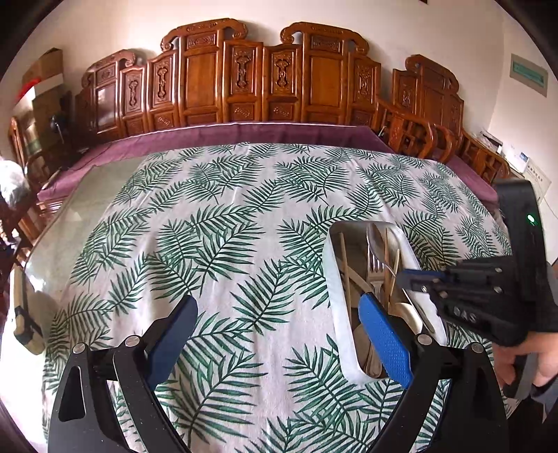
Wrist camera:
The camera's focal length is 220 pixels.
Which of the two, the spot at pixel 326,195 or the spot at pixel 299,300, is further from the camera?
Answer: the spot at pixel 326,195
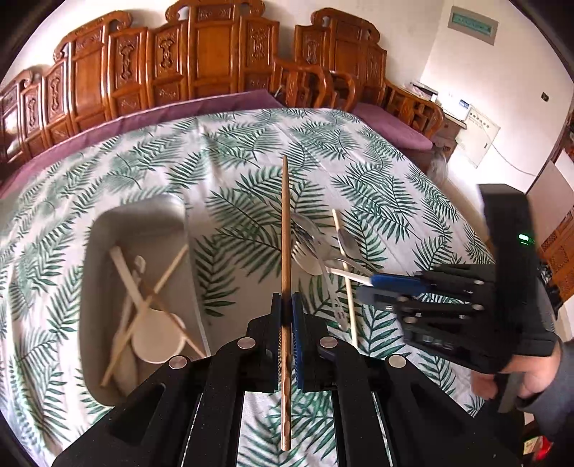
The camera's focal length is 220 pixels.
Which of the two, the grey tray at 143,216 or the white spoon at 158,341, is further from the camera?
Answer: the grey tray
